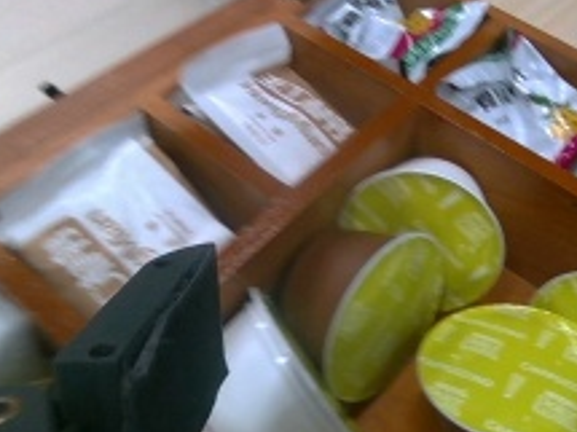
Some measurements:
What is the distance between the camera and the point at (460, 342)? 16 centimetres.
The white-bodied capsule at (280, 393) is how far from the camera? 14 centimetres.
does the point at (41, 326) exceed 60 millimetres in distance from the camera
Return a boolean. True
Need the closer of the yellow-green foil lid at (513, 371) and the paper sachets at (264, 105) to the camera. The yellow-green foil lid.
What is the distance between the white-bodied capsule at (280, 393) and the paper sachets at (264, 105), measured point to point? 10 centimetres.
